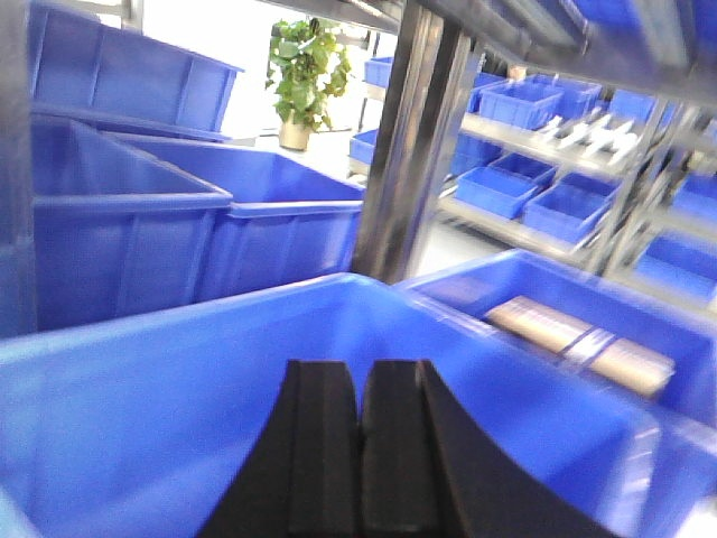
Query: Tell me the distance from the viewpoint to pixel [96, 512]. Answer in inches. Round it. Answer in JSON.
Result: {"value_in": 16}
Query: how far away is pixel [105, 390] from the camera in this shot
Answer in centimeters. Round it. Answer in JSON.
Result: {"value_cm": 38}
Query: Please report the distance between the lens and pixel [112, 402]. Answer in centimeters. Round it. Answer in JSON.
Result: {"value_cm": 39}
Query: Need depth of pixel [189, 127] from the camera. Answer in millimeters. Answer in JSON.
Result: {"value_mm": 1258}
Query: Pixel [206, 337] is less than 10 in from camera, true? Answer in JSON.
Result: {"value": false}
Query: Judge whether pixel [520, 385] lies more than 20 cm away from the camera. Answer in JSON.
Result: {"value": true}
